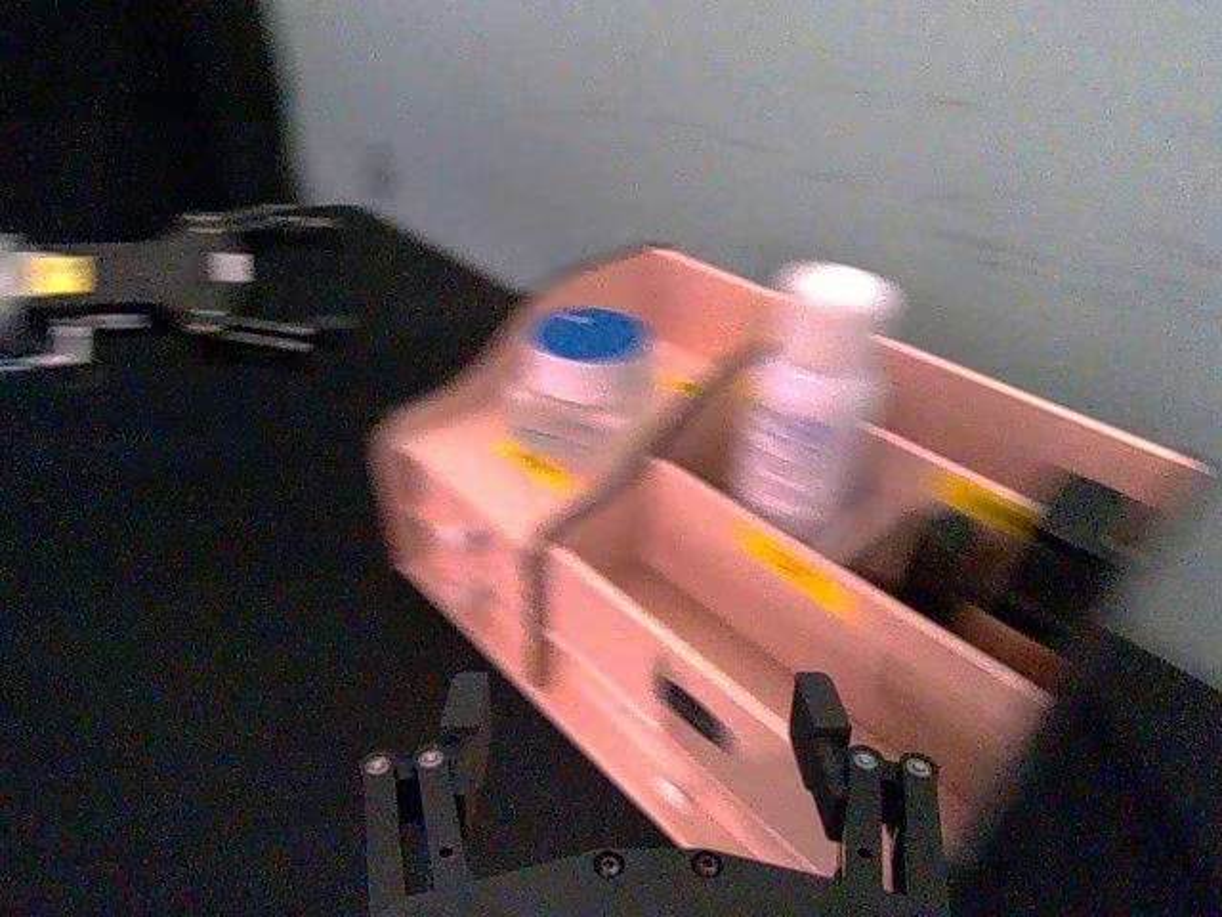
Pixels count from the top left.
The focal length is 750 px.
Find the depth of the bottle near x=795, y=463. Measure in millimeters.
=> approx. 271 mm
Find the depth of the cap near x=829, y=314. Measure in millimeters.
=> approx. 241 mm
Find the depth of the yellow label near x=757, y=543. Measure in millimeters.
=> approx. 285 mm
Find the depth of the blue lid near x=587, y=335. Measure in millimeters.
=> approx. 322 mm
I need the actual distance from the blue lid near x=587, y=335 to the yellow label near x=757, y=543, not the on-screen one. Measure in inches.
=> approx. 4.5 in
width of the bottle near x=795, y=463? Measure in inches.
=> approx. 1.8 in
